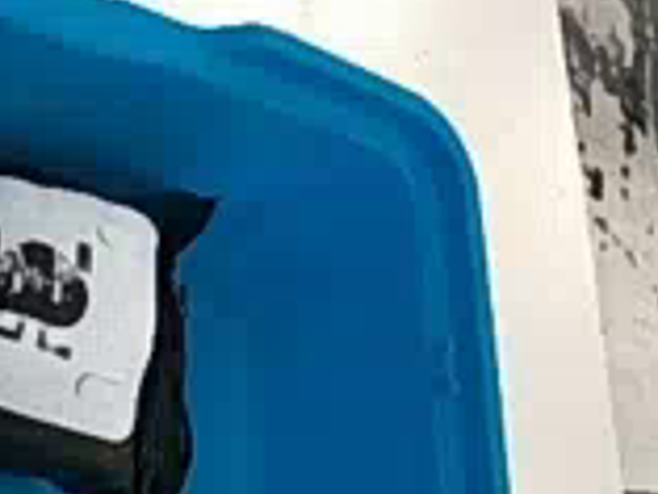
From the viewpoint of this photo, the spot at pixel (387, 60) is 35.7 cm away.
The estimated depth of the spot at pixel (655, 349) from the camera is 190.8 cm.
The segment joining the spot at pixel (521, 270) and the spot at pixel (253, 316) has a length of 14.2 cm.
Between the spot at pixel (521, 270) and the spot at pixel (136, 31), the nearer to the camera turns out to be the spot at pixel (136, 31).
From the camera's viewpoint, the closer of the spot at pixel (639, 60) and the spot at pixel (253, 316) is the spot at pixel (253, 316).
